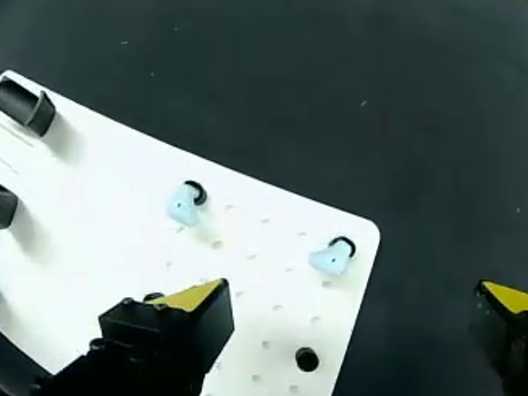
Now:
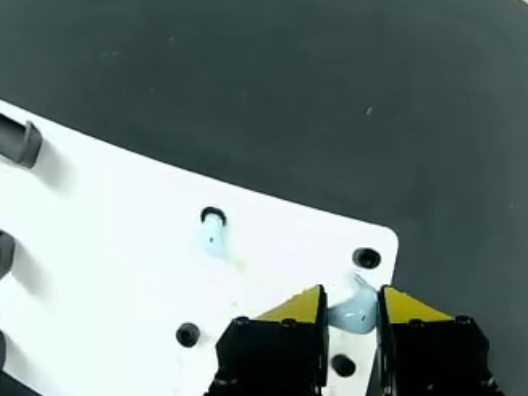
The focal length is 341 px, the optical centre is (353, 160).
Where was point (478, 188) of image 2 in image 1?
[476, 189]
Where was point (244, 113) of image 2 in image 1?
[237, 100]
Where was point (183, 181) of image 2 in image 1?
[171, 157]
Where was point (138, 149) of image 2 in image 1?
[136, 127]
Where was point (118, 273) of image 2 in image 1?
[102, 237]
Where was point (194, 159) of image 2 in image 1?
[186, 138]
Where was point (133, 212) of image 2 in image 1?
[123, 181]
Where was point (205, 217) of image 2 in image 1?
[183, 188]
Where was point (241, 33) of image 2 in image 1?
[243, 27]
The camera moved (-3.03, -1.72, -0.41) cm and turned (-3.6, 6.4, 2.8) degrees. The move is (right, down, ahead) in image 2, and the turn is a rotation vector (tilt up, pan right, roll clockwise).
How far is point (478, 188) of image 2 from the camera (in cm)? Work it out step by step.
Match in image 1: (476, 189)
Lens distortion: too large to triangulate
Depth ≈ 22.7 cm
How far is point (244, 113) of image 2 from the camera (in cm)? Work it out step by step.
Match in image 1: (237, 100)
Lens distortion: too large to triangulate
Depth ≈ 18.5 cm
